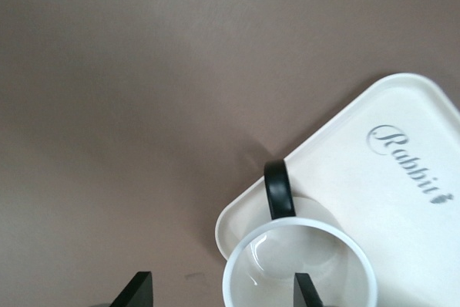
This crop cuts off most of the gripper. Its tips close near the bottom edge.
**how should the end effector move to reach the cup, relative to itself
Answer in millimeters.**
65mm to the right, 1mm up, 101mm forward.

**If I'm the end effector, what's the offset to the tray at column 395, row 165 from my fingertips in millimeters?**
137mm to the right, 67mm up, 87mm forward.

**What would it take, sideways and vertically, for the arm to point at the handle in millimeters?**
35mm to the right, 51mm up.

**Suppose you drive the end effector forward by 20mm. Would you still come up short of the handle?**
Yes.

